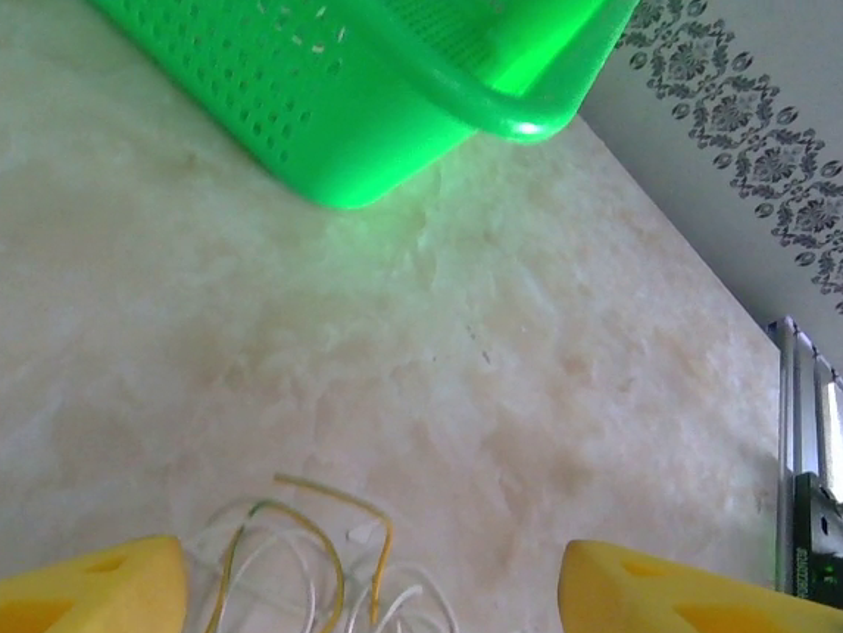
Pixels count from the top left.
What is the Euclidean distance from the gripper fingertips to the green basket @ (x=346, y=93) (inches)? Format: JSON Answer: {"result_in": 6}
